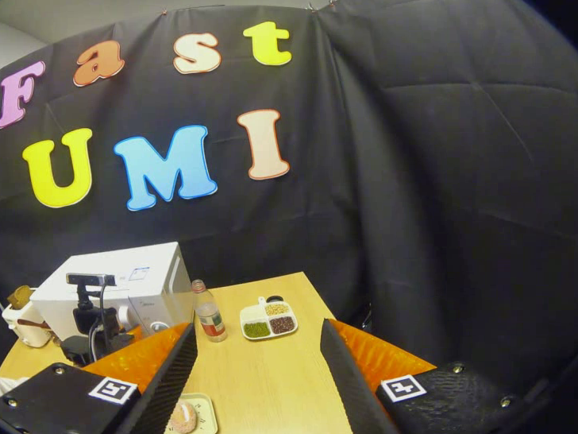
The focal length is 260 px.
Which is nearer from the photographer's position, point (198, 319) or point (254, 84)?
point (198, 319)

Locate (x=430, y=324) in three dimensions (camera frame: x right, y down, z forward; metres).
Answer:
(0.492, 0.401, 0.694)

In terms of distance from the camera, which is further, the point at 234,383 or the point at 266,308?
the point at 266,308

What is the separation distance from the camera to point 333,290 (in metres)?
1.049

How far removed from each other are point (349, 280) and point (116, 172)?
3.428 ft

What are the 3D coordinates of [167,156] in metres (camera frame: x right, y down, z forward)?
(-0.426, -0.249, 0.808)

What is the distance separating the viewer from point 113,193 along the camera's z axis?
2.472 ft

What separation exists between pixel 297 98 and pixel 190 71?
44.4cm

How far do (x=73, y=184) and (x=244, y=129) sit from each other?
69.4cm

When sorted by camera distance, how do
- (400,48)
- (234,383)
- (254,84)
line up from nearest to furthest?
(234,383) → (400,48) → (254,84)

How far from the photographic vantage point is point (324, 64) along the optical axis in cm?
89.4

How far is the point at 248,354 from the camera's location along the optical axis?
1.768 ft

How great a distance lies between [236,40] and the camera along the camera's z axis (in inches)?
32.01

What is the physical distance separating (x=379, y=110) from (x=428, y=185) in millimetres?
334

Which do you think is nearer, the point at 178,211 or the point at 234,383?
the point at 234,383

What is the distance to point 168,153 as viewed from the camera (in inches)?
31.89

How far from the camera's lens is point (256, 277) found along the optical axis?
973 mm

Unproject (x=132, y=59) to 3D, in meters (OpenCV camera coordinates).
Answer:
(-0.592, -0.727, 0.682)

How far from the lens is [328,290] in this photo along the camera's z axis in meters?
1.050

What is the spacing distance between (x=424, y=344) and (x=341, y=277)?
1.570 ft

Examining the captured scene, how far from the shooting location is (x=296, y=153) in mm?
961

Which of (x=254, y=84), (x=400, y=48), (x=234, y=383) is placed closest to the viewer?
(x=234, y=383)

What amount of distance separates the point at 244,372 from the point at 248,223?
23.47 inches
